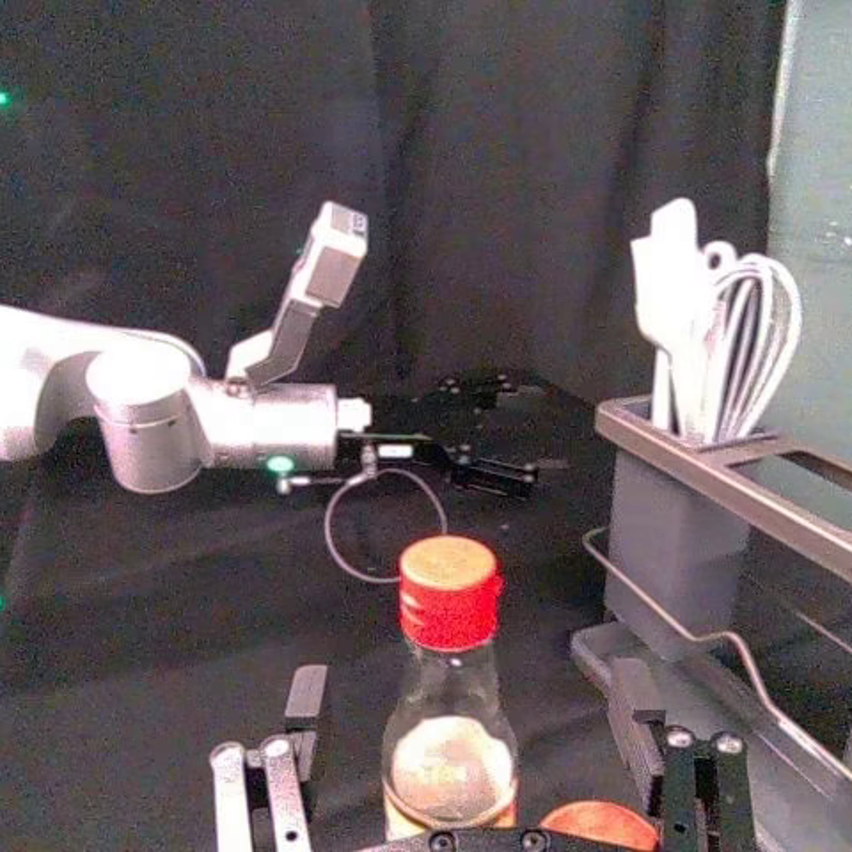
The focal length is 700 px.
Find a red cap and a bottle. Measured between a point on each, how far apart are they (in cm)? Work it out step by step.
Red cap: pixel (449, 575), depth: about 20.4 cm
Bottle: pixel (449, 753), depth: about 22.0 cm
Difference across the image: about 6.0 cm
Depth difference = 22.0 - 20.4 = 1.6 cm
Straight-line distance = sqrt(difference across the image^2 + depth difference^2) = sqrt(6.0^2 + 1.6^2) = 6.2 cm
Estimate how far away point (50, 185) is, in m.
0.73
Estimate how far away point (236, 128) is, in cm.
75.4
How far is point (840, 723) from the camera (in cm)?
37.7
